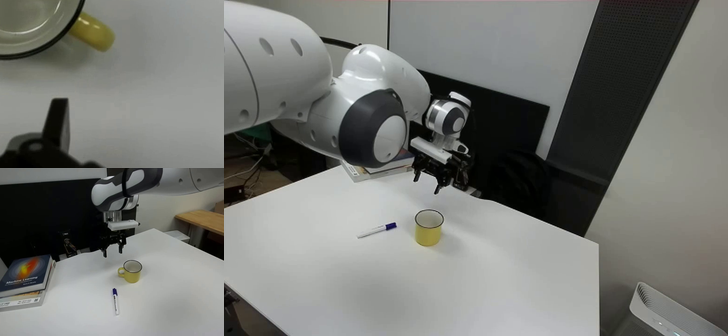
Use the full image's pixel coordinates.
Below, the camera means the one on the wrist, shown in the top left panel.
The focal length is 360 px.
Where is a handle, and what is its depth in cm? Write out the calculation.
Location: (93, 32)
Opposite edges: (87, 43), (100, 21)
Size in pixels = √((100 - 87)² + (43 - 21)²) = 26 px
Physical size ≈ 1.7 cm
Distance = focal length · physical size / size in pixels = 360 · 1.7 / 26 = 23.5 cm
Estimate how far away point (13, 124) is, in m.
0.293
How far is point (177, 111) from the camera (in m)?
0.314
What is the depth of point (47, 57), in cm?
29.2
